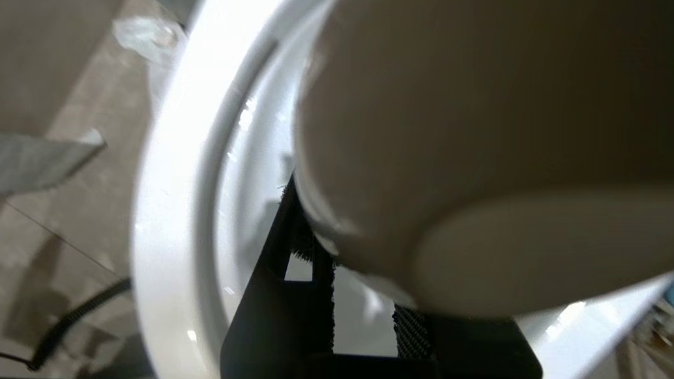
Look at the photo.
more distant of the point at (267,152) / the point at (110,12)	point at (110,12)
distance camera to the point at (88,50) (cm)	68.5
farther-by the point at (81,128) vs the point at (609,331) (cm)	41.7
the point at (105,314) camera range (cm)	74.0
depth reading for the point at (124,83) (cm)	70.9
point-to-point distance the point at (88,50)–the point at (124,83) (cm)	7.6
